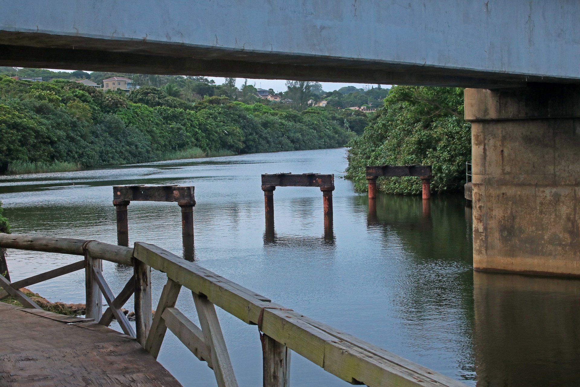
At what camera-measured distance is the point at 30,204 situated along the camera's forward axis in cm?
2620

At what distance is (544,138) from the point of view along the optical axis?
38.3 feet

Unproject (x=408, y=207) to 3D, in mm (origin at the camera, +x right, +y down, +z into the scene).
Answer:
(4125, 490, 23203)

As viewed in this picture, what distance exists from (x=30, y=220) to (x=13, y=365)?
17.4 metres

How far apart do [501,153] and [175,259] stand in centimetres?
882

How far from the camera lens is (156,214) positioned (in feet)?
76.2

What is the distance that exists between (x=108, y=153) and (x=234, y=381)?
6948cm

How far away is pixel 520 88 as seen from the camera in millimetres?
11578

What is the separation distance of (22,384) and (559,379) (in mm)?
5708

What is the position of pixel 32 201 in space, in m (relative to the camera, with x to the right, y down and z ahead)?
(-10.66, 0.34, 27.53)

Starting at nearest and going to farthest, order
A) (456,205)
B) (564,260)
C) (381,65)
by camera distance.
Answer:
1. (381,65)
2. (564,260)
3. (456,205)

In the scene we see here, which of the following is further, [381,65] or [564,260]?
[564,260]

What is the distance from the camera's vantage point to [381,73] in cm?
923

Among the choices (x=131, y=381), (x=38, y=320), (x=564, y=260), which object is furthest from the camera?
(x=564, y=260)

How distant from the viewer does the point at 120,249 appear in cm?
527

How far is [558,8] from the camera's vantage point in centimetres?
941

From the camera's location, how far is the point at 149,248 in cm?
487

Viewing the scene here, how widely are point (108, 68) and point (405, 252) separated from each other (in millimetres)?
9149

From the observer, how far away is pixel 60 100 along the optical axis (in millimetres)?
69375

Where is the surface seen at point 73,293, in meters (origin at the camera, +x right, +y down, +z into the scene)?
(-3.69, 1.70, 11.37)

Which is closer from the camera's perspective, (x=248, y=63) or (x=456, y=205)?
(x=248, y=63)

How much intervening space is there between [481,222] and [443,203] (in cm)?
1171
